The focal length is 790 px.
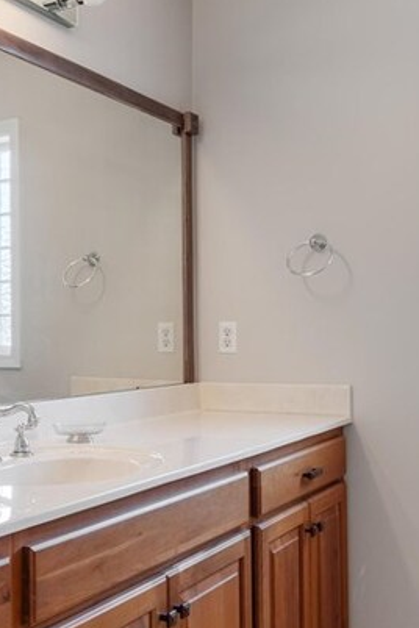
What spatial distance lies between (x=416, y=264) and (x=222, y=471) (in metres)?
1.06

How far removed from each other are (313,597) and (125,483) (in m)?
1.06

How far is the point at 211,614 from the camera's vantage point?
166 cm

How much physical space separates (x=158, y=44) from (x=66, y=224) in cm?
81

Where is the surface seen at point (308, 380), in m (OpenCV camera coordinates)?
(0.32, 0.22, 2.63)

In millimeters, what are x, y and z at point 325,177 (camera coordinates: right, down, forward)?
(357, -418, 2650)

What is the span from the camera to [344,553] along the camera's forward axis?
8.18 feet

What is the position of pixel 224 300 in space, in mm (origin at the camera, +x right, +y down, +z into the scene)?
(44, -36, 2774)

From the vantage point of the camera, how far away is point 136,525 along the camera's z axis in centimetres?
142

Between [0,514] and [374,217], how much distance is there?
174 cm

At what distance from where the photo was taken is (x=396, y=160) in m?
2.56

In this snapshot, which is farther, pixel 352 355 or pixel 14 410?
pixel 352 355

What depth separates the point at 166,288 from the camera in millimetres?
2659

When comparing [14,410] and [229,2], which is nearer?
[14,410]

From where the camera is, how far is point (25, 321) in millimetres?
2016

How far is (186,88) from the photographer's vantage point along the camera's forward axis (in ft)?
9.39

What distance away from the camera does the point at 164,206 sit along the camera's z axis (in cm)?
271

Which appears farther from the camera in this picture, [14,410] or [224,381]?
[224,381]

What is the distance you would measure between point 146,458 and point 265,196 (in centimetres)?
128

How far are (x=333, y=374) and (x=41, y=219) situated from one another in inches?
42.0

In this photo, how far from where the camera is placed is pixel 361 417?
256 centimetres
